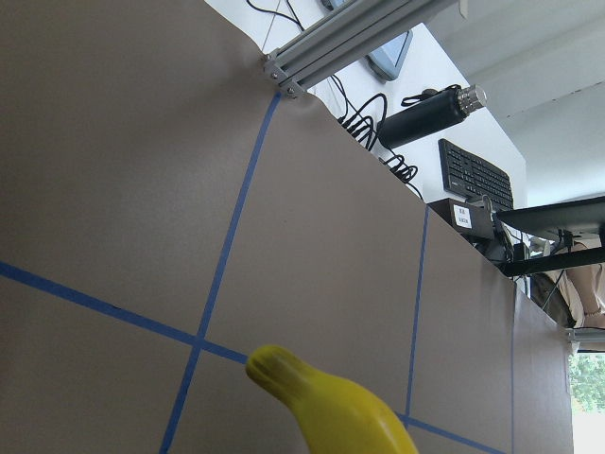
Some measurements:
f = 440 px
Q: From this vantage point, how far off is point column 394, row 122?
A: 946 millimetres or so.
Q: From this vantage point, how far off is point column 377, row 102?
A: 1005 millimetres or so.
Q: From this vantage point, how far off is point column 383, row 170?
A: 773 millimetres or so.
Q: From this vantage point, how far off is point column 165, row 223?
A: 460 millimetres or so.
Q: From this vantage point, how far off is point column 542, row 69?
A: 2201 millimetres or so.
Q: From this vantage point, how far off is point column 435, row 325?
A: 793 millimetres or so.
